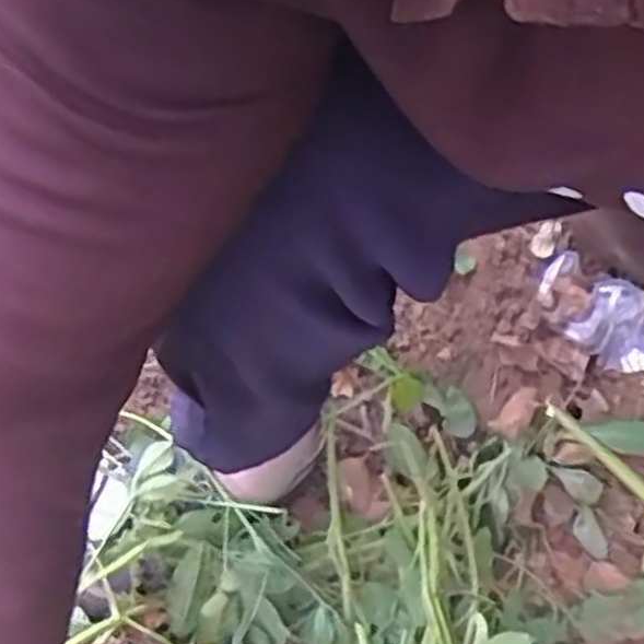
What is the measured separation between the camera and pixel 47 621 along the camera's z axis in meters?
0.34

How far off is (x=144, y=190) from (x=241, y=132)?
0.113 feet

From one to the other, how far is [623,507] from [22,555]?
0.51 meters

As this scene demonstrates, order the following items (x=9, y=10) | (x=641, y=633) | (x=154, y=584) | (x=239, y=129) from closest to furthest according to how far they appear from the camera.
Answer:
(x=9, y=10)
(x=239, y=129)
(x=154, y=584)
(x=641, y=633)

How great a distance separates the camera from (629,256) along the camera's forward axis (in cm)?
71.0

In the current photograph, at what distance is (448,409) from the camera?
734 millimetres

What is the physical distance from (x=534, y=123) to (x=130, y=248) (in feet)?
0.43

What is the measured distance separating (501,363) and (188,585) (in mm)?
322

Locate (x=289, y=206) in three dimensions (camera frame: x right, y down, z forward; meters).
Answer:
(-0.012, -0.041, 0.293)

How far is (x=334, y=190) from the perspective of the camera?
0.30m

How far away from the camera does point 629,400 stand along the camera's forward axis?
28.86 inches

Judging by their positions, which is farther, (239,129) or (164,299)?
(164,299)

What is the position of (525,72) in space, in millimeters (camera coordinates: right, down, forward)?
(59, -72, 243)

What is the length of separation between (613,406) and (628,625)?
171mm

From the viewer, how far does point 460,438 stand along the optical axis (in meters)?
0.73

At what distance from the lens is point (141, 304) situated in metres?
0.28

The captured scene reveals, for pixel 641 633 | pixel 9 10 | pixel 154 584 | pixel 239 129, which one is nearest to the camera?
pixel 9 10

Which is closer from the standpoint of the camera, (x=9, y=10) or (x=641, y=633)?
(x=9, y=10)

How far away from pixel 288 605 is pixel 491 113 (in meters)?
0.47

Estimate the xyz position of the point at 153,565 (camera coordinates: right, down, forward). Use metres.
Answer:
(-0.117, 0.167, 0.587)

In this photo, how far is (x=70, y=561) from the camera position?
1.150ft

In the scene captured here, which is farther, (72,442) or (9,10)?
(72,442)

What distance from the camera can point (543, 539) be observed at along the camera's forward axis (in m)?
0.68
